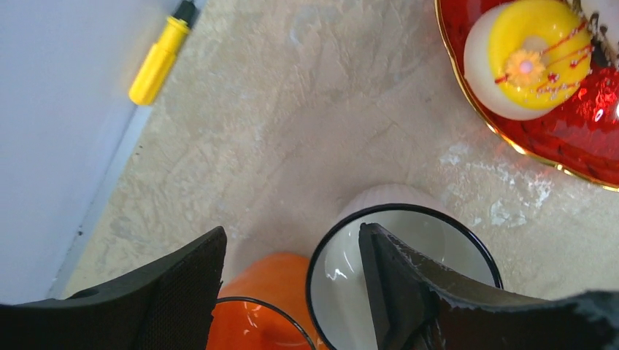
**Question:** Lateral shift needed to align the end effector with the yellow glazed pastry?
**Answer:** right 12.2 cm

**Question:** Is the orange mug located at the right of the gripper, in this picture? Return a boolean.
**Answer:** false

